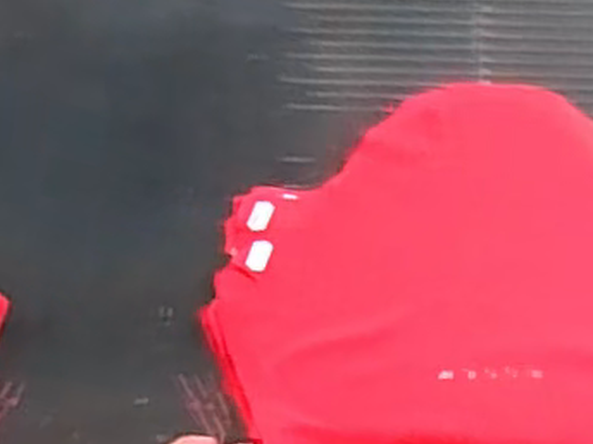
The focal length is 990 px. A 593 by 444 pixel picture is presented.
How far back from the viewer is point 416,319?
652 millimetres

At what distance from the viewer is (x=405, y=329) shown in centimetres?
65.2

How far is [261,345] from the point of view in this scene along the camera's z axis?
659mm

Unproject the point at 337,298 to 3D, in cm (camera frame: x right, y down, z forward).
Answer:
(2.8, 5.1, 66.0)

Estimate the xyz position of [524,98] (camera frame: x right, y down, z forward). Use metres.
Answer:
(0.159, -0.086, 0.678)

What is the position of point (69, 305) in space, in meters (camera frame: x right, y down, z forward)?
(-0.149, 0.058, 0.703)

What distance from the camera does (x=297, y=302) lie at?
664 mm

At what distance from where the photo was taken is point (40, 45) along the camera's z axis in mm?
739

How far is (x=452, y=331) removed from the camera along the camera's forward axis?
647 mm

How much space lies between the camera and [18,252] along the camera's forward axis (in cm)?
71.2

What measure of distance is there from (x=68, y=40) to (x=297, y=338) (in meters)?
0.267

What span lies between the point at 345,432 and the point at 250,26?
0.294m

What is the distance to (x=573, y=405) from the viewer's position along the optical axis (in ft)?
2.049

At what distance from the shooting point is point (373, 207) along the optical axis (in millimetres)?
674

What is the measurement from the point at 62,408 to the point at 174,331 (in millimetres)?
88

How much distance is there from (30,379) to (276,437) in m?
0.170

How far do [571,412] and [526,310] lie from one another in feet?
0.242
